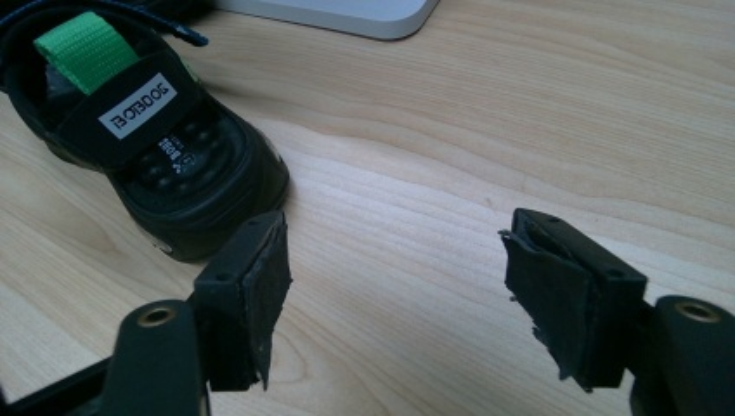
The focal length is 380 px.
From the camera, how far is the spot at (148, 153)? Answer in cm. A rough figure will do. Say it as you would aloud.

Seventeen centimetres.

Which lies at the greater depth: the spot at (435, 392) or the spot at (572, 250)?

The spot at (435, 392).

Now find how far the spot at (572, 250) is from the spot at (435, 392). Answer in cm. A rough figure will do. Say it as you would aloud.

Nine centimetres.

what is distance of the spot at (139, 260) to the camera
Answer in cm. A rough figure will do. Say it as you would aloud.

Eighteen centimetres.

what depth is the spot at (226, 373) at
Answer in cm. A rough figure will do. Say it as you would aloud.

Seven centimetres.

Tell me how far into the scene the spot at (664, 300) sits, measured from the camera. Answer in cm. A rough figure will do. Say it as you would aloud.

Seven centimetres.

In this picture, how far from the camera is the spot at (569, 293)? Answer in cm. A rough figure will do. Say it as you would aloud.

Seven centimetres.

